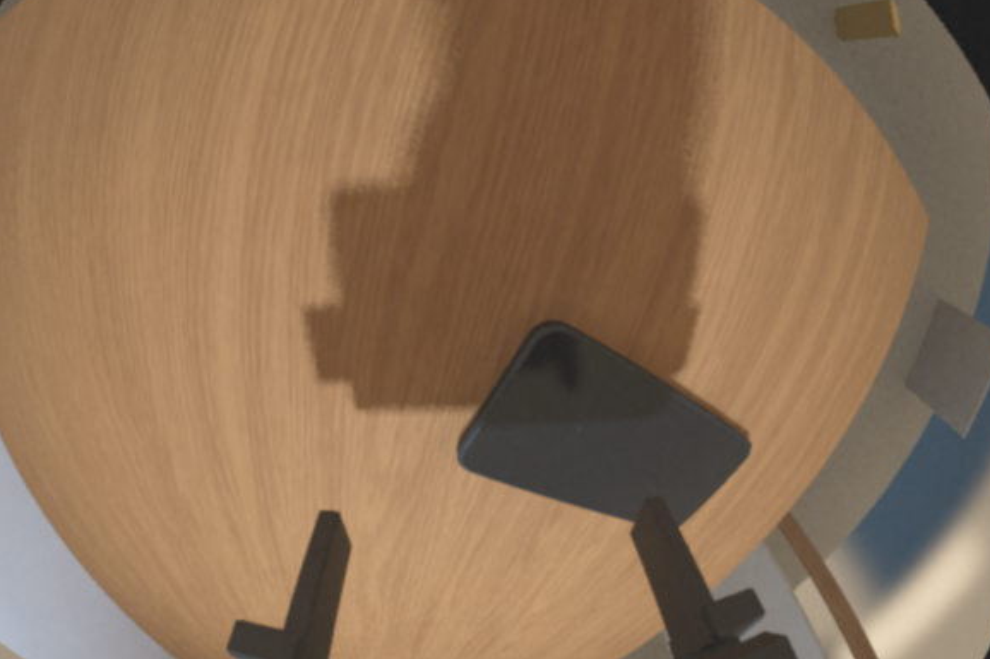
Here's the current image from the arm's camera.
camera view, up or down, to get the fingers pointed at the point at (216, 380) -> up
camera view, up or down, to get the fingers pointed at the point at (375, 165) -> up
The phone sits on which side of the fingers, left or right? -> right
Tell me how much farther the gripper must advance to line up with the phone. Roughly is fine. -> 5cm
